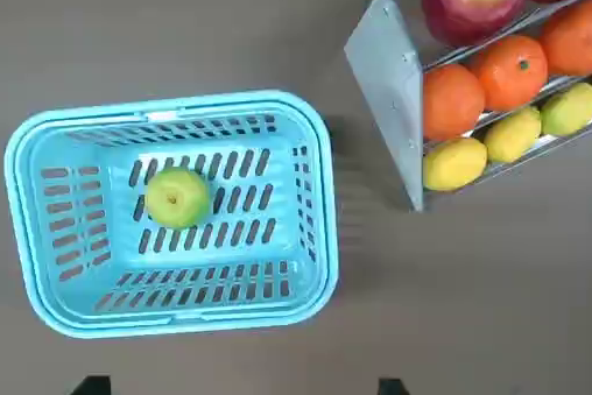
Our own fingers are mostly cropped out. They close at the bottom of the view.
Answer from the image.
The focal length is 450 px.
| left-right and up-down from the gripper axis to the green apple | 11.2 centimetres left, 4.8 centimetres up |
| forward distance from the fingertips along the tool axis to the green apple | 40.6 centimetres |
